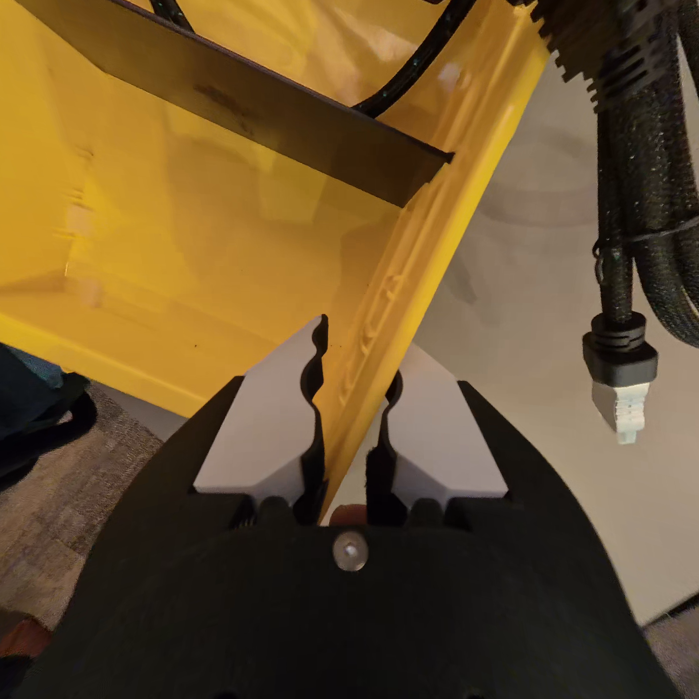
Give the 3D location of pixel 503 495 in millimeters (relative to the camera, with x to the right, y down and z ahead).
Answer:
(33, 31, 63)

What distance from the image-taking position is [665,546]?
0.21 metres

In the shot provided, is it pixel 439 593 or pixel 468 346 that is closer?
pixel 439 593

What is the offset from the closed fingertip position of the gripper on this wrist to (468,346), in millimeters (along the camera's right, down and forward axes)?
(76, 13, 36)

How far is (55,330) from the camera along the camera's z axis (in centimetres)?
15.1

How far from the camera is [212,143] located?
0.17 metres

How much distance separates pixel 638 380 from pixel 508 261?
0.11m

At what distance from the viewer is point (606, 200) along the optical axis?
8.2cm

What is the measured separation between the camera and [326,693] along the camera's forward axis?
0.119 feet

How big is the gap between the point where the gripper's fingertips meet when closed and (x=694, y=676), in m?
2.02

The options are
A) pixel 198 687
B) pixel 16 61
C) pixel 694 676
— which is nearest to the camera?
pixel 198 687

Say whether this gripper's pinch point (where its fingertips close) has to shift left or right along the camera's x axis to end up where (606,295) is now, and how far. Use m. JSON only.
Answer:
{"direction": "right", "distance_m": 0.079}

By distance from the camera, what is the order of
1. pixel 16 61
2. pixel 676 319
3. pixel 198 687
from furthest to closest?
pixel 16 61
pixel 676 319
pixel 198 687

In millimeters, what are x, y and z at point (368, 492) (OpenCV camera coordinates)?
(14, 101, 207)

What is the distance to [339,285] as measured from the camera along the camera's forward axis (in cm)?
18.0

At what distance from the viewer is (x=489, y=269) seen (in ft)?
0.58

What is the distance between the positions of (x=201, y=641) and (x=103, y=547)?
0.03m

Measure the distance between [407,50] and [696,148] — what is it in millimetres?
166

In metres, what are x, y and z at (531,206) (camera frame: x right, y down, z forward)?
(0.105, -0.083, 0.170)

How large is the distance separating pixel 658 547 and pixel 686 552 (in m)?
0.02

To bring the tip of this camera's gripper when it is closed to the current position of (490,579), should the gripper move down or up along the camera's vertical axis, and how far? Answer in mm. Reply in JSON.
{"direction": "down", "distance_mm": 51}

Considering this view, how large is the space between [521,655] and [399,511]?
0.17m

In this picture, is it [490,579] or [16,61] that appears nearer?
[490,579]

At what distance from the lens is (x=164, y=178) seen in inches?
6.70

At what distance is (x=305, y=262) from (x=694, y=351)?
246 millimetres

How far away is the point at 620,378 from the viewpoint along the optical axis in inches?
3.61

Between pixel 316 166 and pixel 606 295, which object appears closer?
pixel 606 295
